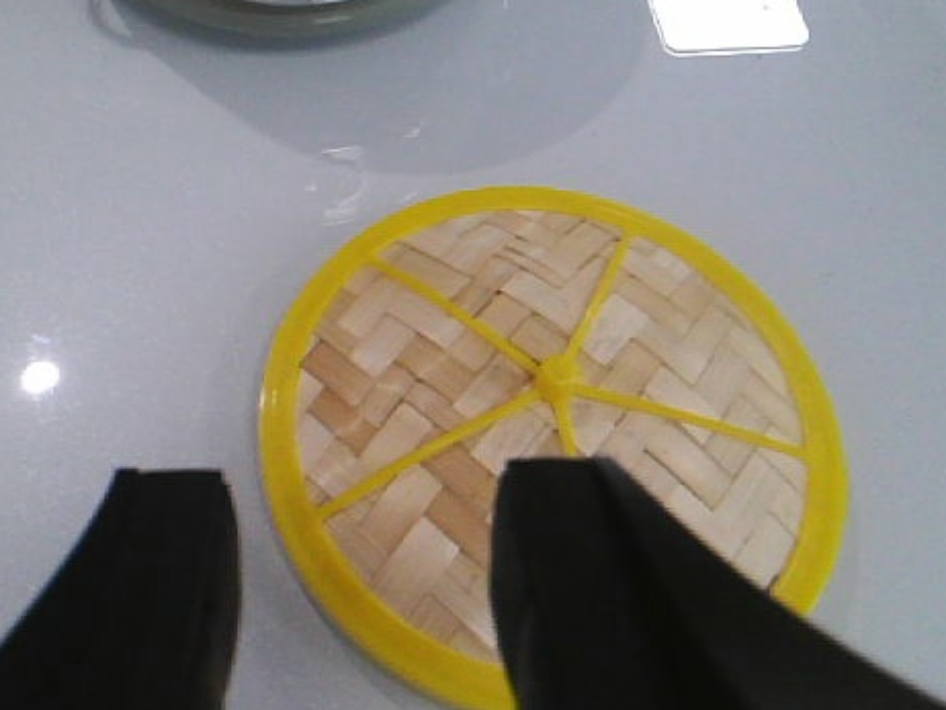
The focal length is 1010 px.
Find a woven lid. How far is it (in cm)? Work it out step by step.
Location: (506, 324)
Edge pixels: (278, 528), (796, 339)
Size in pixels = √((796 − 278)² + (528 − 339)²) = 551 px
Actual size ≈ 22.1 cm
Depth = focal length × actual size / size in pixels = 1010 × 22.1 / 551 = 40.5 cm
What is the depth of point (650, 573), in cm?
8.3
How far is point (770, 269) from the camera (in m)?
0.45
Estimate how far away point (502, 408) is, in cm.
36.9
